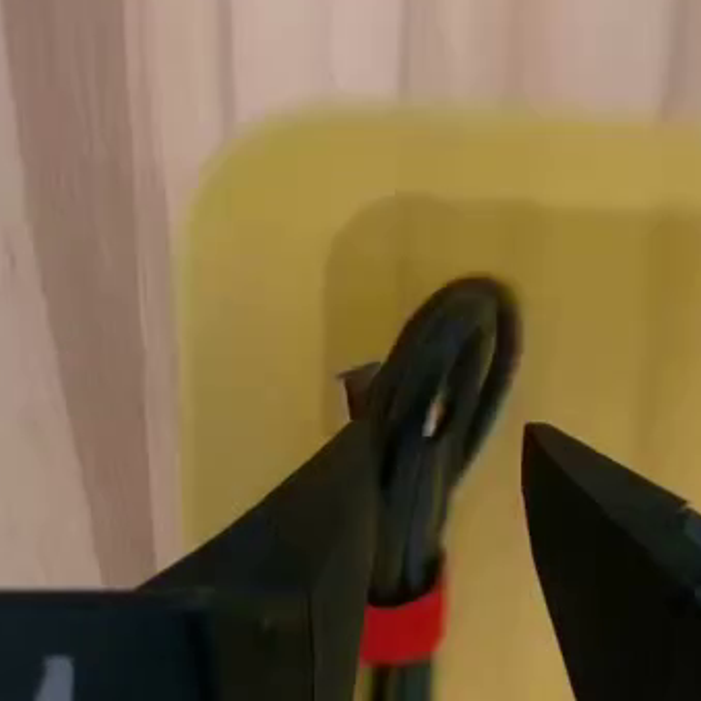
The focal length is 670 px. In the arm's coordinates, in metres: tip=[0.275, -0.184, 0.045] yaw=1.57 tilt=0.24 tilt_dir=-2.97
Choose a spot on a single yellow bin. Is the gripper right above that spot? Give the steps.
Single yellow bin: pixel (253, 247)
Where the gripper would land: (454, 439)
Error right in the picture ≈ -0.047 m
Error up in the picture ≈ 0.033 m
Picture right, in the arm's axes = (cos(yaw), sin(yaw)) = (cos(1.57), sin(1.57)) = (0.001, 1.000)
Picture up, in the arm's axes = (-sin(yaw), cos(yaw)) = (-1.000, 0.001)
Move = error right × picture right + error up × picture up = -0.047 × (0.001, 1.000) + 0.033 × (-1.000, 0.001) = (-0.033, -0.047) m
Goal = tip + move = (0.275, -0.184) + (-0.033, -0.047) = (0.242, -0.231) m
Length of the move = √((-0.033)² + (-0.047)²) = 0.057 m
Lined up (within 0.02 m)? 0.057 ≥ 0.02, so no
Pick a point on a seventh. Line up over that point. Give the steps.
Seventh: pixel (435, 443)
Where the gripper would land: (454, 439)
Error right in the picture ≈ -0.004 m
Error up in the picture ≈ 0.000 m
Picture right, in the arm's axes = (cos(yaw), sin(yaw)) = (cos(1.57), sin(1.57)) = (0.001, 1.000)
Picture up, in the arm's axes = (-sin(yaw), cos(yaw)) = (-1.000, 0.001)
Move = error right × picture right + error up × picture up = -0.004 × (0.001, 1.000) + 0.000 × (-1.000, 0.001) = (0.000, -0.004) m
Goal = tip + move = (0.275, -0.184) + (0.000, -0.004) = (0.275, -0.188) m
Length of the move = √(0.000² + (-0.004)²) = 0.004 m
Already lined up (within 0.02 m)? 0.004 < 0.02, so yes
